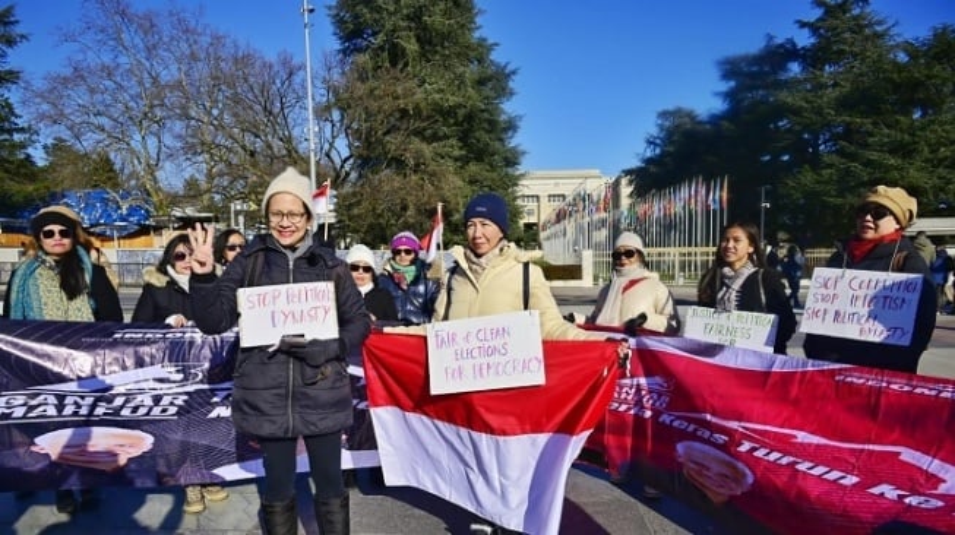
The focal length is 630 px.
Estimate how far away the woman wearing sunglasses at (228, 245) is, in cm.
525.0
